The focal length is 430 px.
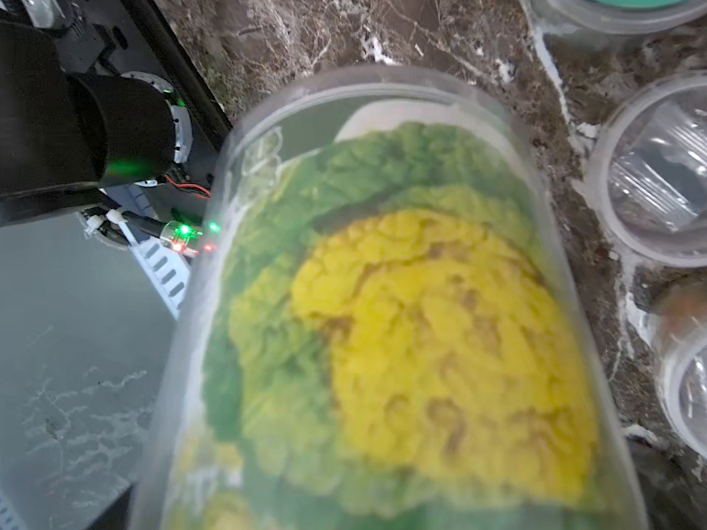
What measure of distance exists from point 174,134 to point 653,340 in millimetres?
304

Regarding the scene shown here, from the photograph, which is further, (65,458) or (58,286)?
(65,458)

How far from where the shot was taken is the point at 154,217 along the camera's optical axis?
1.063 feet

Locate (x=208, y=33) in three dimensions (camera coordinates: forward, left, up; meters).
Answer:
(0.278, 0.093, 0.141)

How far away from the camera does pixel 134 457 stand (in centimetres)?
41.2

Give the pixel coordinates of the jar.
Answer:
(380, 337)

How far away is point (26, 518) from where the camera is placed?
0.50 m

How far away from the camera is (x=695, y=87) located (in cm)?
13.8

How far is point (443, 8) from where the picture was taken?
0.720 ft

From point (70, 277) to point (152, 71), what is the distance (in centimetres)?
18.5

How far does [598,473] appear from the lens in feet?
0.20

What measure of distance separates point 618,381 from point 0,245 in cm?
48.9

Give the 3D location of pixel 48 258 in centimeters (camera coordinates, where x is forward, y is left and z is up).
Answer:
(38.5, 25.1, 0.8)

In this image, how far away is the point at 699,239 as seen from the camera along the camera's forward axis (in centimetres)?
15.3

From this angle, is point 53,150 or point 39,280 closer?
point 53,150

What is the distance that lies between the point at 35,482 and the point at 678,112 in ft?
1.96

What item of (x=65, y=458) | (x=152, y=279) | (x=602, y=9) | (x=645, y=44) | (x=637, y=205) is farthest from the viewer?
(x=65, y=458)

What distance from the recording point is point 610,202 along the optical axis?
159 mm
